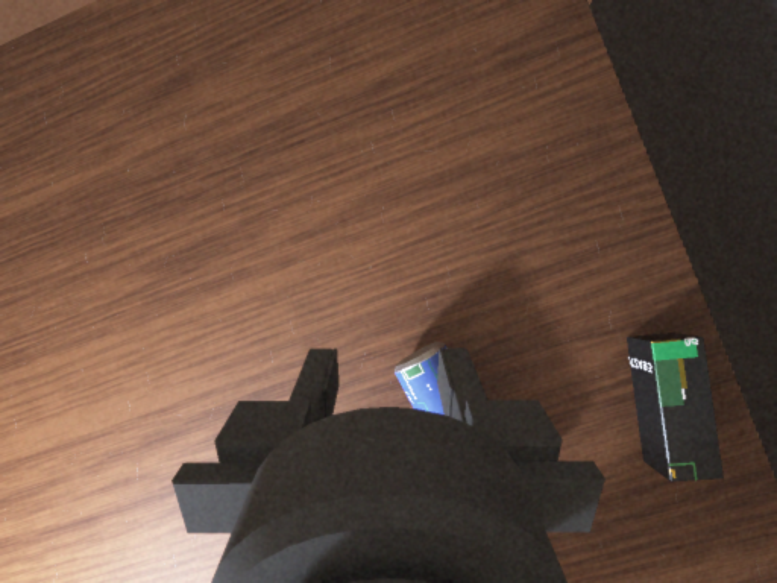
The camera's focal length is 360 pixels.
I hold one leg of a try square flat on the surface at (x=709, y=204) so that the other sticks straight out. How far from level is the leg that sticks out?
roughly 0 degrees
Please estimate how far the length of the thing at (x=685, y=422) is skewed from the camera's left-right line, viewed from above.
roughly 83 degrees
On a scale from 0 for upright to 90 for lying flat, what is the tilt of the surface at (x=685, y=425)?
roughly 90 degrees
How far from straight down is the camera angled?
roughly 6 degrees
